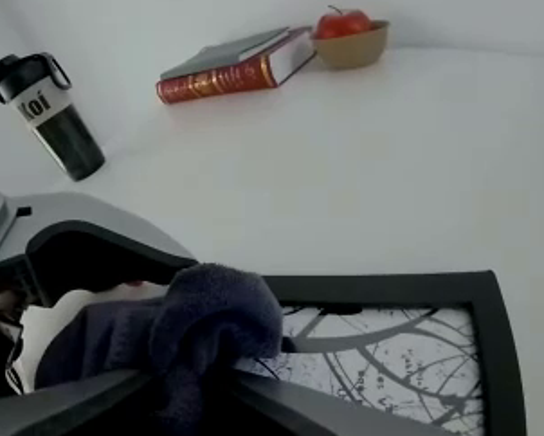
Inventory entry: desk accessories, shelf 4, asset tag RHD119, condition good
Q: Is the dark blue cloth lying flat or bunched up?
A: The dark blue cloth is bunched up.
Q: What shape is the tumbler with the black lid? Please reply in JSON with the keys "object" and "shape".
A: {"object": "tumbler", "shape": "cylindrical"}
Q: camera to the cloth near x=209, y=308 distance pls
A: 3.8 in.
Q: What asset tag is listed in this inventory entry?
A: RHD119
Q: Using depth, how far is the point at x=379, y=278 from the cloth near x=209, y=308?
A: 3.3 in.
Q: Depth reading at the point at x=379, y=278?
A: 5.3 in.
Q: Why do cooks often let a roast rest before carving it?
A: Resting helps the meat hold on to its juices when it is cut.
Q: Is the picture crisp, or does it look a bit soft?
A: The picture looks a bit soft, with fine details slightly blurred.
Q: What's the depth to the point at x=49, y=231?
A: 4.2 in.
